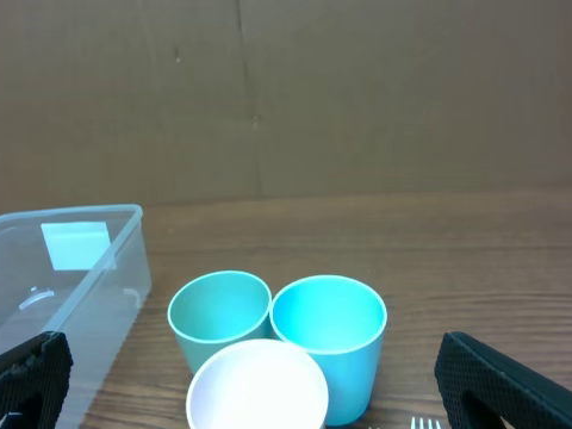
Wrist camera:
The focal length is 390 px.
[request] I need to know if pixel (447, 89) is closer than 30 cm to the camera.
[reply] No.
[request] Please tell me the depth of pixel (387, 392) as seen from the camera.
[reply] 30.1 cm.
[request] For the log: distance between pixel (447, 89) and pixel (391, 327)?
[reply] 34.6 cm.
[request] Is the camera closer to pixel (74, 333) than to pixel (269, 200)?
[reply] Yes.
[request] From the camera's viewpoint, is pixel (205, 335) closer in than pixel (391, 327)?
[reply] Yes.
